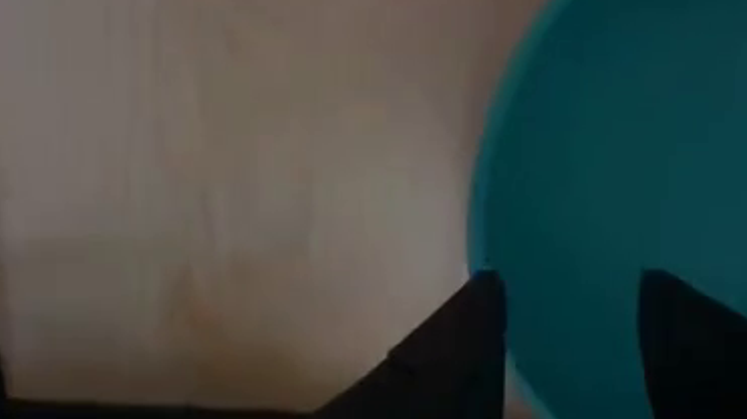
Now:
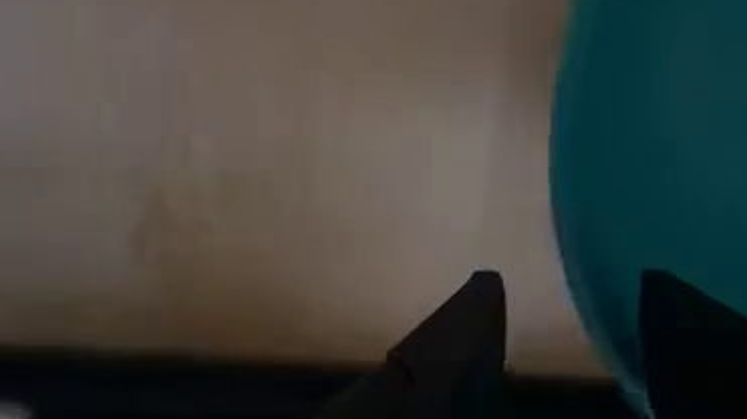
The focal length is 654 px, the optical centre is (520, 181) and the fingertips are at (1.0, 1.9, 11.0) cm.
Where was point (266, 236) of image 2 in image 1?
[266, 303]
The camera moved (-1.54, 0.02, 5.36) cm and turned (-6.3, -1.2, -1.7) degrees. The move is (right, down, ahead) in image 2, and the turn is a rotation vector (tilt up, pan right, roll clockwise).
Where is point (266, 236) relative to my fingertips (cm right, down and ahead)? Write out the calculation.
In image 1: (266, 303)
Lens distortion: small, but the point shifts too little to triangulate reliably
Estimated depth ≈ 17.4 cm
Right of the camera = (x − centre x) × depth ÷ focal length = (266 − 520) × 17.4 ÷ 654 = -6.8 cm
Down from the camera = (y − centre y) × depth ÷ focal length = (236 − 181) × 17.4 ÷ 654 = 1.5 cm
From the fingertips = (right, down, depth) − fingertips = (-6.8, 1.5, 17.4) − (1.0, 1.9, 11.0) = (-7.8, -0.4, 6.4) cm
Between the fingers? no
